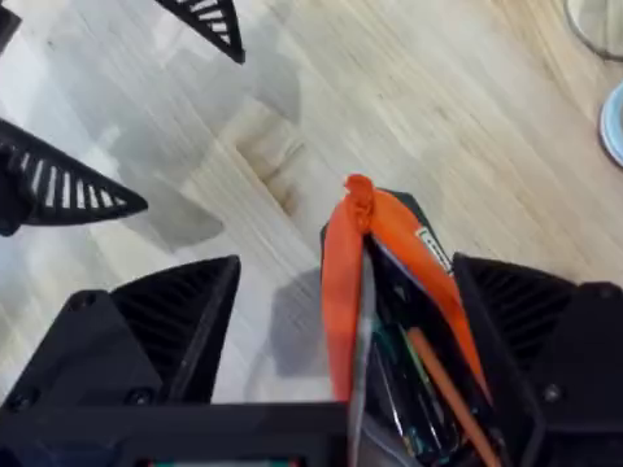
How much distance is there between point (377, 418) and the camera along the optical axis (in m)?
0.324

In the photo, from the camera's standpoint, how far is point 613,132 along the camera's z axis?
1.081ft

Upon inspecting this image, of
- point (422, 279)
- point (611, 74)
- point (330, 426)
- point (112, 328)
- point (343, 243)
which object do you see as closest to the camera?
point (330, 426)

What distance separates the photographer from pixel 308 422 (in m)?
0.098

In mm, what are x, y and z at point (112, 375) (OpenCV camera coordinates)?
(-50, 36, 123)

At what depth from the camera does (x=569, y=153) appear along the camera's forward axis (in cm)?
34.8

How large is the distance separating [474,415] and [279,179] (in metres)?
0.222

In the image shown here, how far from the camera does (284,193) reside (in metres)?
0.377

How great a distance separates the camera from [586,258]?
13.33 inches

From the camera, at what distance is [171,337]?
140 mm

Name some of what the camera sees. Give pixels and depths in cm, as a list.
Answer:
- blue coaster (615,119): 33.2 cm

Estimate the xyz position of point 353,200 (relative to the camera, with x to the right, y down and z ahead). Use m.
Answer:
(0.026, -0.020, 0.288)

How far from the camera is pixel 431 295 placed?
0.881 feet

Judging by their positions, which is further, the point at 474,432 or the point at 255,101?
the point at 255,101

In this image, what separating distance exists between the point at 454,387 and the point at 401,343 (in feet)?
0.147

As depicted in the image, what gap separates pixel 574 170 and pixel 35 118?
440mm

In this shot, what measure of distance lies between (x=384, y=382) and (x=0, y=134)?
10.29 inches

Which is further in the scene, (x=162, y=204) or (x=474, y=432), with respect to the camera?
(x=162, y=204)
